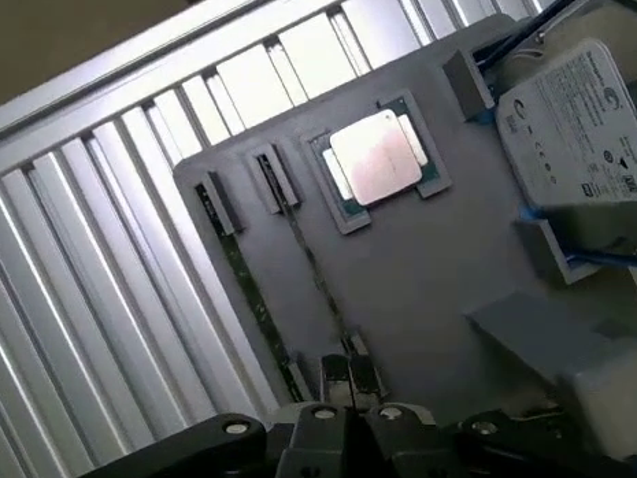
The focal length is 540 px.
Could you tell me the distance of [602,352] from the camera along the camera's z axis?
174 millimetres

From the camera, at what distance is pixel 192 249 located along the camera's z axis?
1.008 ft

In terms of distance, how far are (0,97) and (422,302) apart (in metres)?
1.140

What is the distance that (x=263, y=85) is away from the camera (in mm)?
301

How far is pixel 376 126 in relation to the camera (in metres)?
0.282

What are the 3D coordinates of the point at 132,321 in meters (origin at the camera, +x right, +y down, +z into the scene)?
(-0.107, 0.047, 0.309)

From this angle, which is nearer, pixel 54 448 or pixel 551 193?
pixel 551 193

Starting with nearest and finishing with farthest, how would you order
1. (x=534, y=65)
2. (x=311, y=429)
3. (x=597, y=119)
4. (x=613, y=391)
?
(x=311, y=429) < (x=613, y=391) < (x=597, y=119) < (x=534, y=65)

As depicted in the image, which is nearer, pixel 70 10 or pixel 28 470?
pixel 28 470

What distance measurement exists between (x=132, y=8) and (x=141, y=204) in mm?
953

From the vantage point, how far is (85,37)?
1095mm

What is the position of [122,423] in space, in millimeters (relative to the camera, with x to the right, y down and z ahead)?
(-114, 108, 313)

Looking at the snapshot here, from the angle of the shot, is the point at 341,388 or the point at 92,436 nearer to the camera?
the point at 341,388

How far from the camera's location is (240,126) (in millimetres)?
305

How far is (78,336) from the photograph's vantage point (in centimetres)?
31.2

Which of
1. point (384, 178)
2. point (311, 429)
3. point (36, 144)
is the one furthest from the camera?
point (36, 144)

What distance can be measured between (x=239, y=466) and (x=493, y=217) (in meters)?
0.233

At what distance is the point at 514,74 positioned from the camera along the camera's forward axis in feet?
0.788

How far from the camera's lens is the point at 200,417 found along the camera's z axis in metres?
0.312

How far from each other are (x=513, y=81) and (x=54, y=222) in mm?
262

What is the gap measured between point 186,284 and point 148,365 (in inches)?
2.05

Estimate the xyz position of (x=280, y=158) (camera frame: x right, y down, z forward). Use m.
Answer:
(-0.021, -0.044, 0.289)

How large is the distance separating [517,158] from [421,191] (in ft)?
0.167
